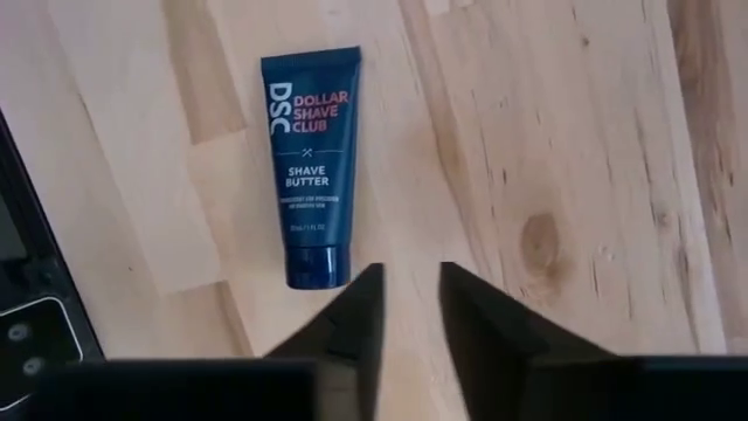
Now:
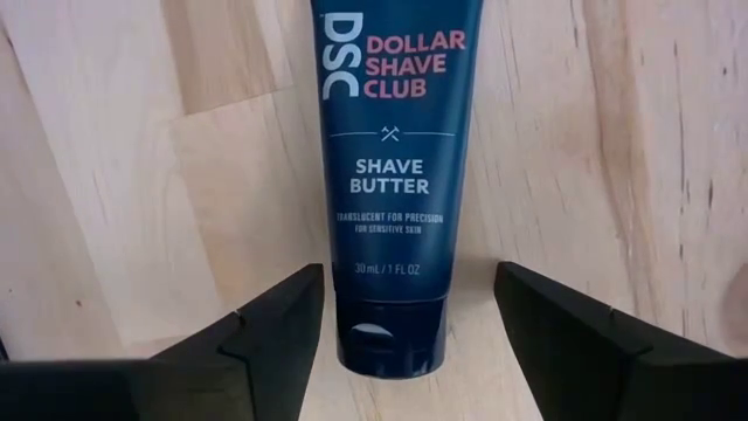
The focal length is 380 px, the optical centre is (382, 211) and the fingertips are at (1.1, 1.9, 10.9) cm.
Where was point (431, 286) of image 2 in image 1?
[333, 236]
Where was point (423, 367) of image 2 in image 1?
[334, 282]
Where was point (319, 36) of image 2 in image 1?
[267, 97]
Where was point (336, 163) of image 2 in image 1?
[278, 170]
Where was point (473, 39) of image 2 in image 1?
[355, 95]
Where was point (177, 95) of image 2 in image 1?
[187, 132]
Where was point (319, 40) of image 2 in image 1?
[267, 99]
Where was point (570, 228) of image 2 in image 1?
[427, 202]
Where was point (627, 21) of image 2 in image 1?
[444, 76]
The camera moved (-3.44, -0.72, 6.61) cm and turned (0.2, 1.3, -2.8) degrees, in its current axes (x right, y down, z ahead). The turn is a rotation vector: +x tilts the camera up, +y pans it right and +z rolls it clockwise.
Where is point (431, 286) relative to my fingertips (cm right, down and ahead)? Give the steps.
Same point in image 1: (333, 236)
Lens distortion: small
With the camera's turn undone = (333, 236) rotated by (-0.2, -1.3, 2.8) degrees = (323, 235)
Parallax in x = 323 - 431 = -108 px
Pixels from centre = 323 - 382 = -59 px
Depth = (focal length * move right - pixels from centre * move ahead) / parallax = (380 * (-3.44) - (-59) * 6.61) / (-108) = (-1307.2 - (-389.99)) / (-108) = -917.21 / (-108) = 8.5 cm
Right of the camera = (x - centre x) * depth / focal length = (431 - 382) * 8.5 / 380 = 1.1 cm
Down from the camera = (y - centre y) * depth / focal length = (286 - 211) * 8.5 / 380 = 1.7 cm
From the fingertips = (right, down, depth) - fingertips = (1.1, 1.7, 8.5) - (1.1, 1.9, 10.9) = (0.0, -0.2, -2.4) cm
Between the fingers? yes
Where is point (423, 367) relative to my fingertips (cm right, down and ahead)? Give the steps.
Same point in image 1: (334, 282)
Lens distortion: small
With the camera's turn undone = (334, 282) rotated by (-0.2, -1.3, 2.8) degrees = (322, 281)
Parallax in x = 322 - 423 = -101 px
Pixels from centre = 322 - 382 = -60 px
Depth = (focal length * move right - pixels from centre * move ahead) / parallax = (380 * (-3.44) - (-60) * 6.61) / (-101) = (-1307.2 - (-396.6)) / (-101) = -910.6 / (-101) = 9.0 cm
Right of the camera = (x - centre x) * depth / focal length = (423 - 382) * 9.0 / 380 = 1.0 cm
Down from the camera = (y - centre y) * depth / focal length = (367 - 211) * 9.0 / 380 = 3.7 cm
From the fingertips = (right, down, depth) - fingertips = (1.0, 3.7, 9.0) - (1.1, 1.9, 10.9) = (-0.1, 1.8, -1.9) cm
Between the fingers? maybe
